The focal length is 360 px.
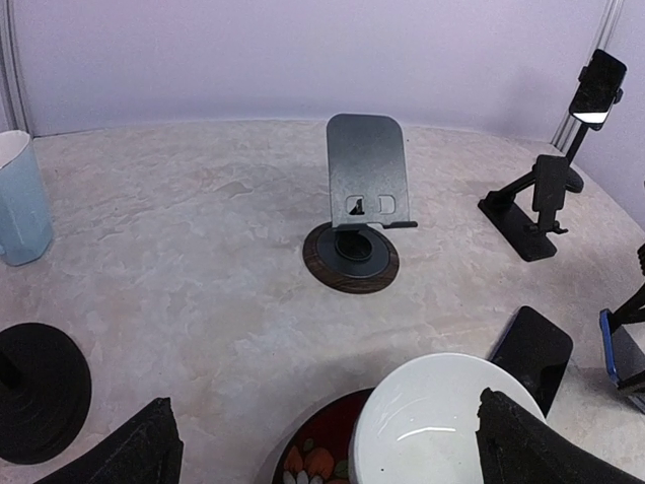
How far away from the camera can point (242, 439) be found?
0.203m

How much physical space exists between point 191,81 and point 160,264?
0.339 metres

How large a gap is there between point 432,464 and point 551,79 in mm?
837

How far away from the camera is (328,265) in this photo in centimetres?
32.3

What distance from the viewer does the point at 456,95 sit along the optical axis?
2.096ft

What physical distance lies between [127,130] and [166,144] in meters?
0.089

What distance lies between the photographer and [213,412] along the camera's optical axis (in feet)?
0.703

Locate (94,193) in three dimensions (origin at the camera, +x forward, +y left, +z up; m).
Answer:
(0.356, 0.265, 0.057)

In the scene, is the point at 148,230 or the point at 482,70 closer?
the point at 148,230

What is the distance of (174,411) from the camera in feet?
0.682

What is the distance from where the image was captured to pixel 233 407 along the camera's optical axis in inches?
8.64

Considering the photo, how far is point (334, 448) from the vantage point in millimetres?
198

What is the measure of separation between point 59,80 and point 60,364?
0.462m

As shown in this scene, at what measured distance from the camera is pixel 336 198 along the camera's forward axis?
0.284 metres

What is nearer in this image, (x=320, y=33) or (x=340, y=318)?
(x=340, y=318)

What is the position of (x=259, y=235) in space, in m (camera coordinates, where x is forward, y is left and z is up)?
(0.349, 0.062, 0.006)

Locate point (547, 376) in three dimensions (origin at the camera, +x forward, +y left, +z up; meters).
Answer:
(0.258, -0.198, -0.119)

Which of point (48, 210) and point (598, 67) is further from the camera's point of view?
point (598, 67)

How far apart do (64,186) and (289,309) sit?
1.057 feet

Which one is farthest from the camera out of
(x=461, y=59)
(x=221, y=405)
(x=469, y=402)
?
(x=461, y=59)

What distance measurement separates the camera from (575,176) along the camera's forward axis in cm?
60.1

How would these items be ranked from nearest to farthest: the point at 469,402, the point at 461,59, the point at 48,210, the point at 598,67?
1. the point at 469,402
2. the point at 48,210
3. the point at 598,67
4. the point at 461,59

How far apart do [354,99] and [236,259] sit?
1.332ft
